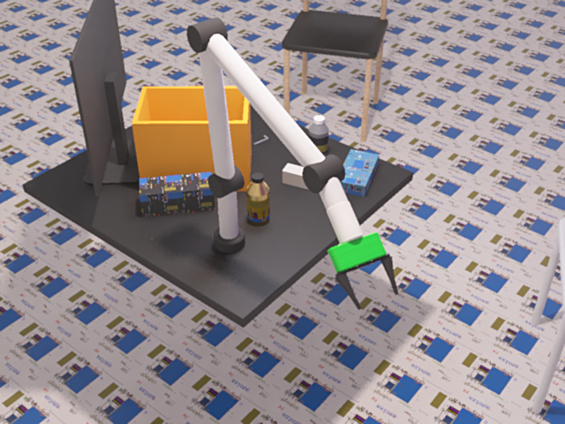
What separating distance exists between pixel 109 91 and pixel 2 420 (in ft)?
3.540

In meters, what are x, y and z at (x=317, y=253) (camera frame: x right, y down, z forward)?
(0.087, 0.105, 1.820)

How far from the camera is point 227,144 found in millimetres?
1658

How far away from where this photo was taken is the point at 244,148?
1943mm

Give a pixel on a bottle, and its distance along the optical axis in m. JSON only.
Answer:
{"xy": [258, 201], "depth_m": 1.855}

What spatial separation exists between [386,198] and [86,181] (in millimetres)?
844

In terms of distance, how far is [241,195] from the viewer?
2.012 m

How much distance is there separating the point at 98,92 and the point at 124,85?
0.413 metres

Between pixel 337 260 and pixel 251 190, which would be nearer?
pixel 337 260

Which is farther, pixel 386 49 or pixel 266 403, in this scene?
pixel 386 49

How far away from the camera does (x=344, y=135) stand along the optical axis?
3.526m

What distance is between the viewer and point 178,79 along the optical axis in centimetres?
398.3

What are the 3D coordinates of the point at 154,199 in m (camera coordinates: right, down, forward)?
(-0.337, -0.034, 1.906)

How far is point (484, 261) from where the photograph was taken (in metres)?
2.812

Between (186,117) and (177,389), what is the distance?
34.51 inches

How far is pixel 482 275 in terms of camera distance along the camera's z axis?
2.749m

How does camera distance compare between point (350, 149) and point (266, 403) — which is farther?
point (266, 403)

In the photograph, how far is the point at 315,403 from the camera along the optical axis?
228.7 centimetres
